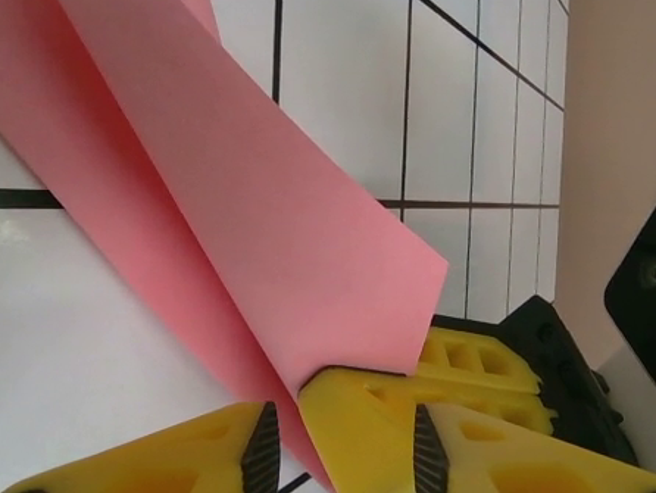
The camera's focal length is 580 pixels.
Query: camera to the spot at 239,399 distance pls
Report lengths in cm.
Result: About 17.5cm.
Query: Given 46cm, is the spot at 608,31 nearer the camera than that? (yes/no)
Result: No.
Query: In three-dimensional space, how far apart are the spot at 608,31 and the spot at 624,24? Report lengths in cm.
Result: About 1.8cm.
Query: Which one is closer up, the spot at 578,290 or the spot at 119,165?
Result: The spot at 119,165.
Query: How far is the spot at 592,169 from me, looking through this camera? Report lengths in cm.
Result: About 64.7cm.
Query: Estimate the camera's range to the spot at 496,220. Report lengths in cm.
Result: About 40.6cm.
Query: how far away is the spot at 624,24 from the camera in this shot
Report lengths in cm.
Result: About 62.5cm.
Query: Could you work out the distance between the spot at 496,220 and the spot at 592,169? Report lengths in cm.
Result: About 30.9cm.
